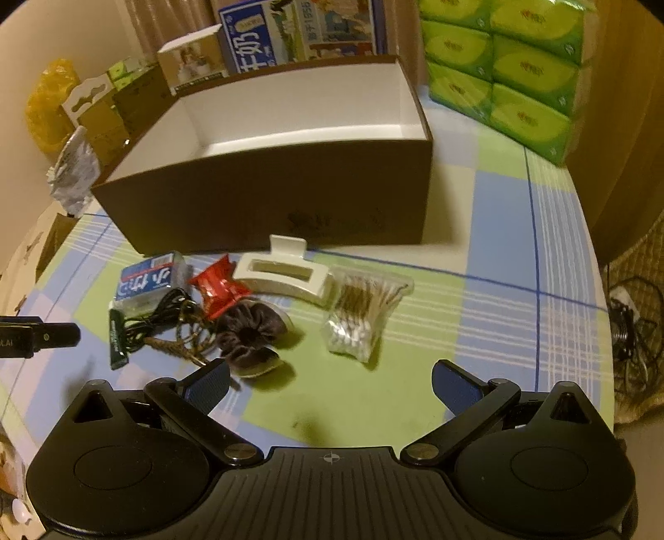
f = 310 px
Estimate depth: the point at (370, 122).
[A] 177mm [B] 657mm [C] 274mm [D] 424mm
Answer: D
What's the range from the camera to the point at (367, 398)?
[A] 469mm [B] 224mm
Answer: B
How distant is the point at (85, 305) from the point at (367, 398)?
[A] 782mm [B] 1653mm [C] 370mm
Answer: C
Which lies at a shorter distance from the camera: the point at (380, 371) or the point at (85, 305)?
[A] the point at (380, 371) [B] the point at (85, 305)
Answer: A
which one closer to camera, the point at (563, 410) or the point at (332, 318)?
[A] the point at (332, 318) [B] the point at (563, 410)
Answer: B
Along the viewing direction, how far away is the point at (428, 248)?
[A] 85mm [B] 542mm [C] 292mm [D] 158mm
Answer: C
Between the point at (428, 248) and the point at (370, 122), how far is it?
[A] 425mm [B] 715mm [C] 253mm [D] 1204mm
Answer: C
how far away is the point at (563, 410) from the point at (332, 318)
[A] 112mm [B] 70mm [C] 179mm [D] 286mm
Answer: C
